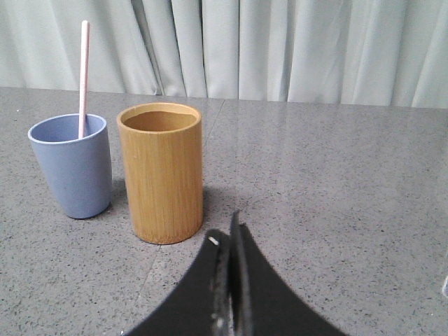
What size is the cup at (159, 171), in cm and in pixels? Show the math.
Real span ≈ 15.0 cm
Endpoints: (158, 103), (161, 243)
Apparent span = √((161 - 158)² + (243 - 103)²) = 140 px
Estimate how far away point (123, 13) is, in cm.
72.1
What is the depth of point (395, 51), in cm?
68.2
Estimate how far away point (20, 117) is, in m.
0.680
